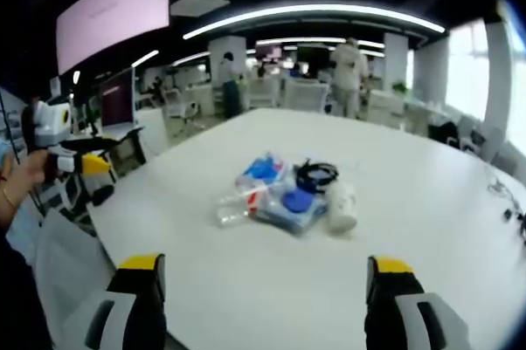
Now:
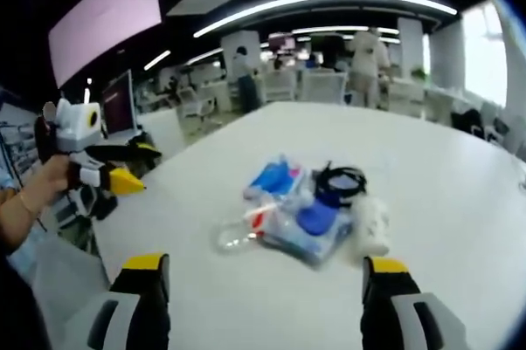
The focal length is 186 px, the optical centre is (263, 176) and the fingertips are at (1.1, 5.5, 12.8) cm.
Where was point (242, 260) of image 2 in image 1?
[236, 232]
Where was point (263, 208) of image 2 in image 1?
[256, 189]
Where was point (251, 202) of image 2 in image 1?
[244, 186]
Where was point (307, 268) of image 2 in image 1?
[292, 237]
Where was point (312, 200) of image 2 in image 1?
[294, 186]
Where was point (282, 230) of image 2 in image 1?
[270, 208]
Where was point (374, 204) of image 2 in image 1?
[344, 187]
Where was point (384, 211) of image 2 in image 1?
[353, 193]
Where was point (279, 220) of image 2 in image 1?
[268, 200]
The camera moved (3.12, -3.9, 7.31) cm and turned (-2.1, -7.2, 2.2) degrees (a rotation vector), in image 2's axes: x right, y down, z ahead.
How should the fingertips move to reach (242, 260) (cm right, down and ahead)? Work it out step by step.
In image 1: (236, 232)
Lens distortion: too large to triangulate
Depth by eye ~ 27.2 cm
Right of the camera ~ -3.4 cm
Down from the camera ~ 13.5 cm
From the fingertips = (right, down, depth) - fingertips = (-3.4, 13.5, 27.2) - (1.1, 5.5, 12.8) = (-4.5, 8.0, 14.4) cm
Would closing now pinch that exact spot? no
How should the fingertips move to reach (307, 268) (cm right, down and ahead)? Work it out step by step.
In image 1: (292, 237)
Lens distortion: too large to triangulate
Depth by eye ~ 24.4 cm
Right of the camera ~ 6.5 cm
Down from the camera ~ 13.7 cm
From the fingertips = (right, down, depth) - fingertips = (6.5, 13.7, 24.4) - (1.1, 5.5, 12.8) = (5.4, 8.2, 11.6) cm
Would closing now pinch that exact spot? no
